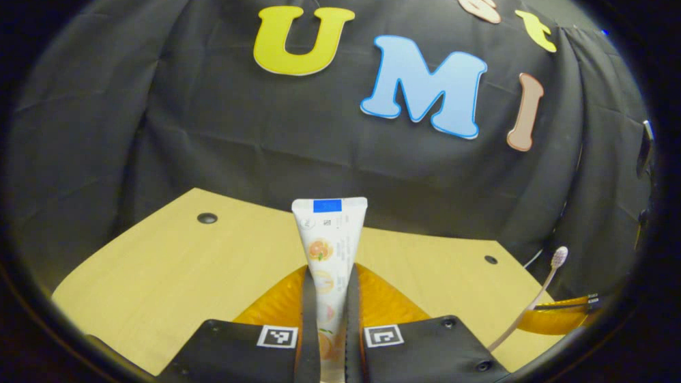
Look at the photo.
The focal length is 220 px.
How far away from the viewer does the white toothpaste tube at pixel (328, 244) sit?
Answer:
112 mm, roughly.
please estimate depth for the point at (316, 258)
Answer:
114 mm.
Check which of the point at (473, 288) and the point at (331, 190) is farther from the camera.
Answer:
It would be the point at (331, 190).
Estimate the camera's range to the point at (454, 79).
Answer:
About 496 mm from the camera.
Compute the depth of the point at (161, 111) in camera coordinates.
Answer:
566 mm.
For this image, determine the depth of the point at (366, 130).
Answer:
Its depth is about 585 mm.
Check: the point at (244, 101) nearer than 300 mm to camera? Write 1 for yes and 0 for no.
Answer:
0
